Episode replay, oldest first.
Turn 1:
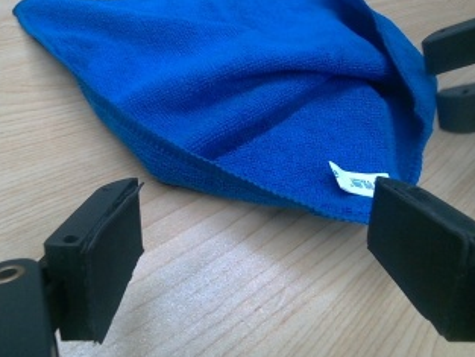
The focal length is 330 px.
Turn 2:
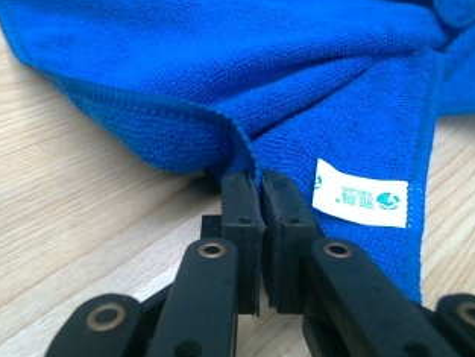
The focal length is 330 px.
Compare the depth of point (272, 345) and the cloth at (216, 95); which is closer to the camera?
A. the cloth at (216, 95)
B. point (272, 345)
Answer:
B
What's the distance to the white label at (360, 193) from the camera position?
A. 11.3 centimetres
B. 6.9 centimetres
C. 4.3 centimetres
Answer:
A
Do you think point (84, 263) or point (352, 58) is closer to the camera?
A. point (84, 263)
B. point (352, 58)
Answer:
A
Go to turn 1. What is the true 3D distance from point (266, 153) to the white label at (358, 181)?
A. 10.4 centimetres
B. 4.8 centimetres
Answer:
B
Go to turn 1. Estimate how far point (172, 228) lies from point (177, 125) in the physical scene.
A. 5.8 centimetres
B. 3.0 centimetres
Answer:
A
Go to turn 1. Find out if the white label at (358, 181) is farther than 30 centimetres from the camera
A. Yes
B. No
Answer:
B
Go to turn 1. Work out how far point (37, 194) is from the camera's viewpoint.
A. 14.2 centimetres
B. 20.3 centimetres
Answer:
A
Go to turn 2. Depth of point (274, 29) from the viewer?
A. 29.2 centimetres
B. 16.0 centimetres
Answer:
B
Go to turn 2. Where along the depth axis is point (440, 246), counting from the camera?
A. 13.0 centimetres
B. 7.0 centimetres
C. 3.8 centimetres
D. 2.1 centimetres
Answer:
A
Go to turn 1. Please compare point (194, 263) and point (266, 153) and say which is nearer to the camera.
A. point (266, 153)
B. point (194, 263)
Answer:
B
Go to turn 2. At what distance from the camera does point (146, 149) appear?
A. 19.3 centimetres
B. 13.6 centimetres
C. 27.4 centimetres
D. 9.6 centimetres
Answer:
D
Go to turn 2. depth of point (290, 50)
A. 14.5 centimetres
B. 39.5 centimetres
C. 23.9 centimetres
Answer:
A
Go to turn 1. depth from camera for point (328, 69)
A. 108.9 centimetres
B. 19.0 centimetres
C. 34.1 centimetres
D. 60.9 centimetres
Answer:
B
